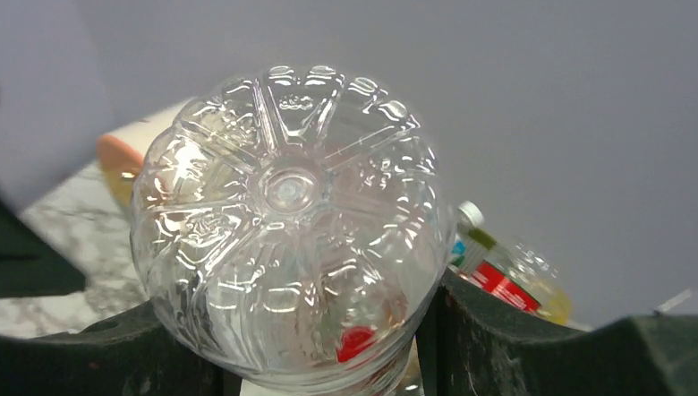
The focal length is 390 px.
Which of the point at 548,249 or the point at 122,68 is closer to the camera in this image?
the point at 548,249

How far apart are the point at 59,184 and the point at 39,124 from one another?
0.414ft

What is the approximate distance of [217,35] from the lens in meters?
0.652

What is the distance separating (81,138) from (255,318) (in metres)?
0.969

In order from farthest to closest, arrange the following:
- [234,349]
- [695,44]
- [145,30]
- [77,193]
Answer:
[77,193], [145,30], [695,44], [234,349]

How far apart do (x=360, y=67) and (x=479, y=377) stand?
1.899 ft

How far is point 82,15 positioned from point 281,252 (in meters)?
0.892

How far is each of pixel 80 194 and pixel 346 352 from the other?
0.887 metres

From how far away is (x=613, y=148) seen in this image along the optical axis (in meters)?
0.538

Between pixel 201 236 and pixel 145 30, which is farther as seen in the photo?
pixel 145 30

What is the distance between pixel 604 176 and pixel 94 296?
83.6cm

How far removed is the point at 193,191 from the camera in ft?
0.285

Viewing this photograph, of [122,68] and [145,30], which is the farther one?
[122,68]

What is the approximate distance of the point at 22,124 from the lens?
0.710 metres

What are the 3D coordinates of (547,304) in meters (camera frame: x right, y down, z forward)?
(0.180, 0.097, 0.349)

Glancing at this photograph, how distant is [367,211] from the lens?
8.2 centimetres

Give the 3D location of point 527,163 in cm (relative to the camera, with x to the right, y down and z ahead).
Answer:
(27.7, -5.3, 59.9)

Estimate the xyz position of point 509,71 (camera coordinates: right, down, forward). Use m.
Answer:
(0.216, -0.170, 0.520)

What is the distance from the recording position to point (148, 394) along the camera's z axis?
64 mm

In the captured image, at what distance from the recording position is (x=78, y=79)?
783 mm

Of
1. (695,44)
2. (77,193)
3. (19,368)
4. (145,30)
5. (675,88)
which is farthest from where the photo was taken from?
(77,193)

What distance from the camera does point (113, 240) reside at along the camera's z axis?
72.3cm

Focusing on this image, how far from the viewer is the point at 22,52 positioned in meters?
0.666
